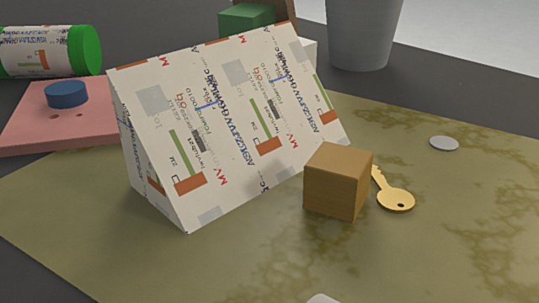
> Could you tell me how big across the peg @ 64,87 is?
3 cm
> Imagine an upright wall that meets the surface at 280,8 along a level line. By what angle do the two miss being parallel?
22°
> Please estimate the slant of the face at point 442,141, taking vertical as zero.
90°
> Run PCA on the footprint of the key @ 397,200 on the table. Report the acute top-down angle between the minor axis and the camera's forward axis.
70°
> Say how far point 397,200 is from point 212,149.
11 cm
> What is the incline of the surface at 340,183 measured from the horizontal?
90°
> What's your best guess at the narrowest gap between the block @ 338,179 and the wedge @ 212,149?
2 cm
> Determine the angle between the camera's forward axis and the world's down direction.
58°
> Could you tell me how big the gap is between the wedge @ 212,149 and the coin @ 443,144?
6 cm
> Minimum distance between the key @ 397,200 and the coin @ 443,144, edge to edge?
5 cm
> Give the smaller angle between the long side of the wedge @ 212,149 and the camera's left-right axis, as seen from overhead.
43°
